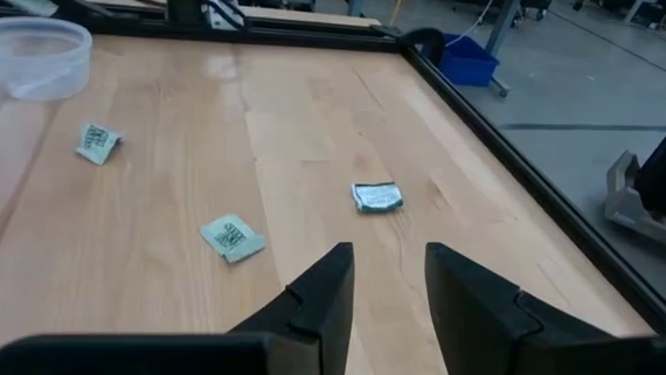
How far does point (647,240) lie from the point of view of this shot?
1.75 m

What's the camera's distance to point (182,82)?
0.48 m

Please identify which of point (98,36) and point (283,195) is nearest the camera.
Point (283,195)

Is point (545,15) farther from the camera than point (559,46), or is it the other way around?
Point (545,15)

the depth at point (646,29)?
5.06 m

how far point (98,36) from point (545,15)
5.43 m

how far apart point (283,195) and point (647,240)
2.13 m

